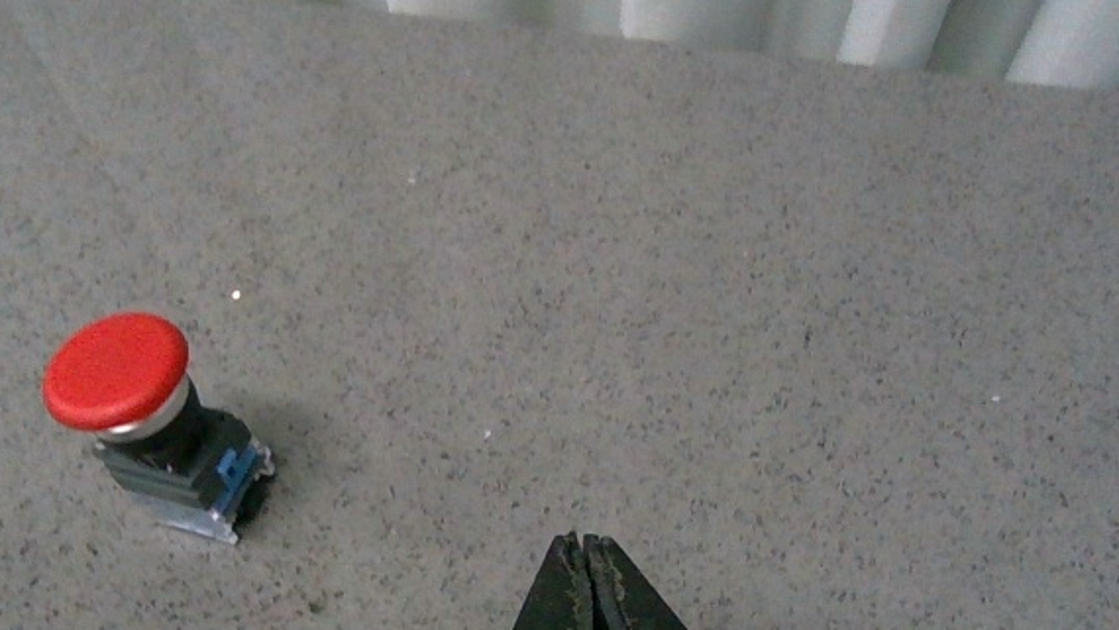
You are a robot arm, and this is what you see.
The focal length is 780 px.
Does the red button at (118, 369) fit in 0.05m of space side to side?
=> Yes.
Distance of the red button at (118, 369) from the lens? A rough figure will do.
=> Roughly 0.21m.
